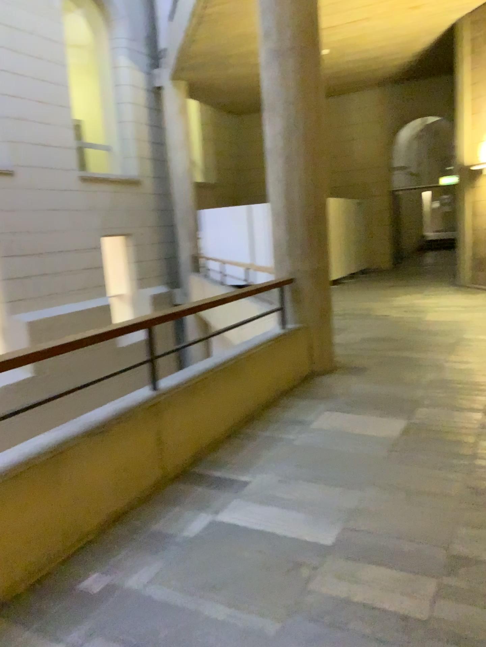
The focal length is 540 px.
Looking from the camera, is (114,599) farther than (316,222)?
No

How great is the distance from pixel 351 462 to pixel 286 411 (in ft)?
3.33

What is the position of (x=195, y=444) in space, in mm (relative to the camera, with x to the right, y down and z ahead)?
(-297, 814, 3416)

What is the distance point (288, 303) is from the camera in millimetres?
4863

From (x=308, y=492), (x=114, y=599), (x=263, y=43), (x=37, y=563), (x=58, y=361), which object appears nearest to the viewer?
(x=114, y=599)

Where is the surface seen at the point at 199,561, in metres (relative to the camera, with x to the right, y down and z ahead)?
(-0.18, 1.04, 2.28)

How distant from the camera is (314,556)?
7.43ft

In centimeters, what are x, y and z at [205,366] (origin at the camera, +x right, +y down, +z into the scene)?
(-25, 34, 364)

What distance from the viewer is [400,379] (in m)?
4.60

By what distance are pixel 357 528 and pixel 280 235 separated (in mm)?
2915

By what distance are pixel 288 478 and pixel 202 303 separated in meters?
1.20

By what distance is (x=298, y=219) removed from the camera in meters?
4.78

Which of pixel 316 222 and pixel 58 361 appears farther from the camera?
pixel 316 222

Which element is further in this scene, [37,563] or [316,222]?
[316,222]

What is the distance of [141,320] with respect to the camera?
3008mm

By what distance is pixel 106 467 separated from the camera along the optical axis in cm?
268

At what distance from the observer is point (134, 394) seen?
9.82 ft

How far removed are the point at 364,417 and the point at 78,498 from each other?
2.11 m

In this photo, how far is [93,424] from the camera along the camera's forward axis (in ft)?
8.73

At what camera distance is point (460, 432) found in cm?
343

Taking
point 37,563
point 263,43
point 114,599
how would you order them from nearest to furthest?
point 114,599 < point 37,563 < point 263,43

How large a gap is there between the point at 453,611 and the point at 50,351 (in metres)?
1.94

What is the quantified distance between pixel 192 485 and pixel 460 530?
1368 millimetres
